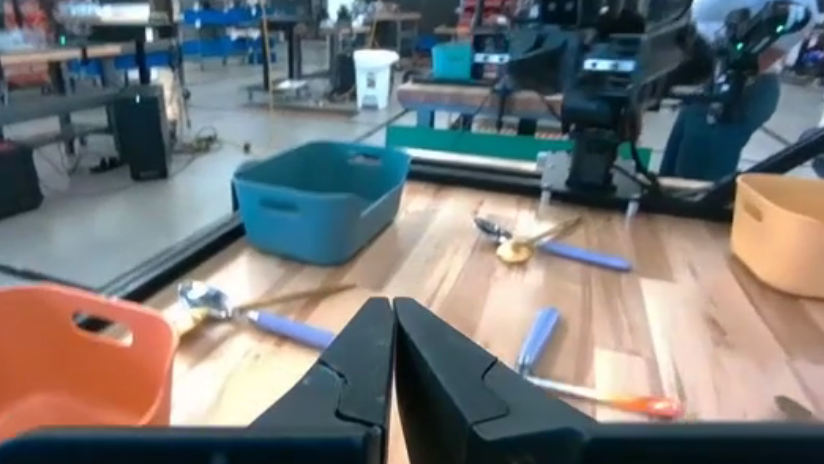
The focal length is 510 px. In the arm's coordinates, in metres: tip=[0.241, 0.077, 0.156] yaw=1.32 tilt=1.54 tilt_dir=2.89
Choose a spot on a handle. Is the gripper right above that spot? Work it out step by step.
Handle: at (310, 336)
Where the gripper would land: below the picture
Gap right in the picture ≈ -0.038 m
Gap up in the picture ≈ 0.244 m
Picture right, in the arm's axes = (cos(yaw), sin(yaw)) = (cos(1.32), sin(1.32)) = (0.248, 0.969)
Picture up, in the arm's axes = (-sin(yaw), cos(yaw)) = (-0.969, 0.248)
Move = gap right * picture right + gap up * picture up = -0.038 * (0.248, 0.969) + 0.244 * (-0.969, 0.248) = (-0.246, 0.024) m
Target = tip + move = (0.241, 0.077) + (-0.246, 0.024) = (-0.005, 0.101) m
Length of the move = sqrt((-0.246)^2 + 0.024^2) = 0.247 m
Lined up (within 0.02 m)? 0.247 >= 0.02, so no
